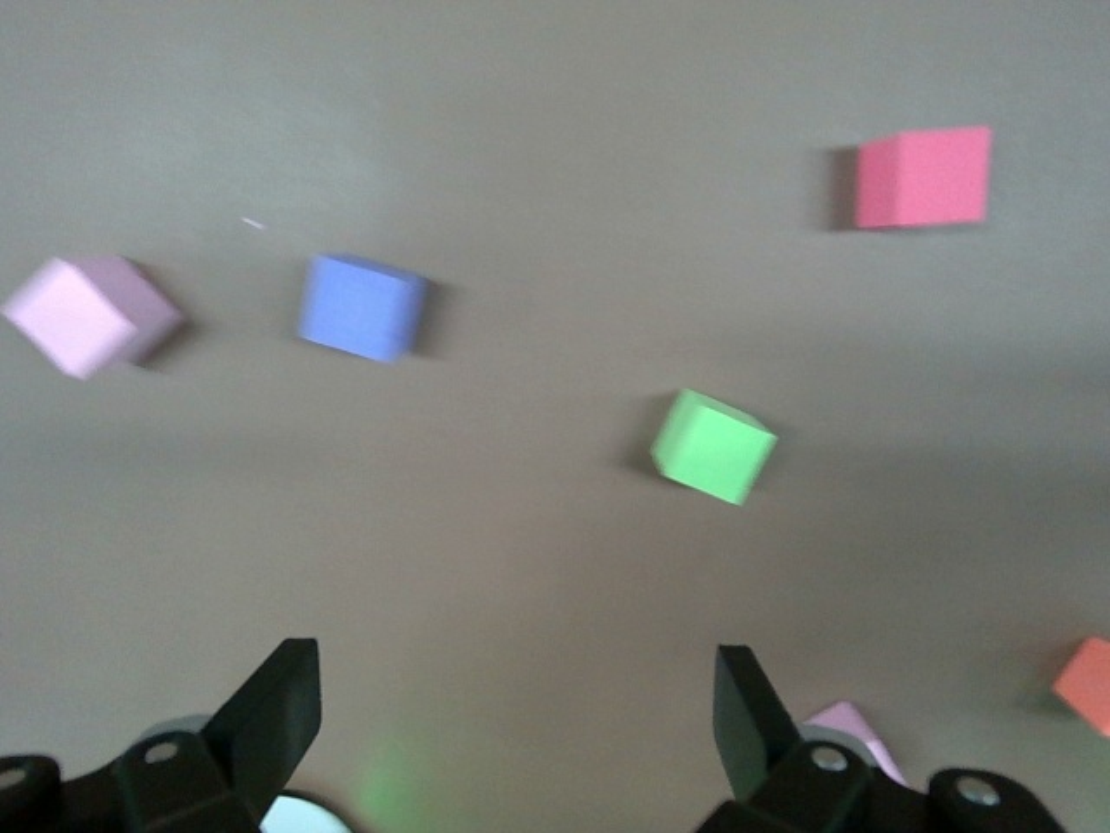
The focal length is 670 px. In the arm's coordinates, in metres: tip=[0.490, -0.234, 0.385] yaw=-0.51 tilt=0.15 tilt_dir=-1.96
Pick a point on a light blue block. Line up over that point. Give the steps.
Light blue block: at (359, 308)
Where the gripper would land: (538, 387)
Gap right in the image ≈ -0.120 m
Gap up in the image ≈ 0.071 m
Image right, in the arm's axes = (cos(yaw), sin(yaw)) = (cos(-0.51), sin(-0.51)) = (0.873, -0.488)
Image up, in the arm's axes = (-sin(yaw), cos(yaw)) = (0.488, 0.873)
Move = gap right · image right + gap up · image up = -0.120 · (0.873, -0.488) + 0.071 · (0.488, 0.873) = (-0.070, 0.121) m
Target = tip + move = (0.490, -0.234) + (-0.070, 0.121) = (0.420, -0.113) m
Distance to move = √((-0.070)² + 0.121²) = 0.140 m
Lined up already (within 0.02 m)? 0.140 ≥ 0.02, so no
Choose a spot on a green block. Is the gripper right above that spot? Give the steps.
Green block: at (711, 446)
Where the gripper would land: (538, 387)
Gap right in the image ≈ 0.128 m
Gap up in the image ≈ -0.036 m
Image right, in the arm's axes = (cos(yaw), sin(yaw)) = (cos(-0.51), sin(-0.51)) = (0.873, -0.488)
Image up, in the arm's axes = (-sin(yaw), cos(yaw)) = (0.488, 0.873)
Move = gap right · image right + gap up · image up = 0.128 · (0.873, -0.488) + (-0.036) · (0.488, 0.873) = (0.094, -0.094) m
Target = tip + move = (0.490, -0.234) + (0.094, -0.094) = (0.584, -0.328) m
Distance to move = √(0.094² + (-0.094)²) = 0.133 m
Lined up (within 0.02 m)? 0.133 ≥ 0.02, so no
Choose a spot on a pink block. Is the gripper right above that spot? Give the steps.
Pink block: at (920, 177)
Where the gripper would land: (538, 387)
Gap right in the image ≈ 0.262 m
Gap up in the image ≈ 0.151 m
Image right, in the arm's axes = (cos(yaw), sin(yaw)) = (cos(-0.51), sin(-0.51)) = (0.873, -0.488)
Image up, in the arm's axes = (-sin(yaw), cos(yaw)) = (0.488, 0.873)
Move = gap right · image right + gap up · image up = 0.262 · (0.873, -0.488) + 0.151 · (0.488, 0.873) = (0.302, 0.004) m
Target = tip + move = (0.490, -0.234) + (0.302, 0.004) = (0.792, -0.230) m
Distance to move = √(0.302² + 0.004²) = 0.302 m
Lined up (within 0.02 m)? 0.302 ≥ 0.02, so no
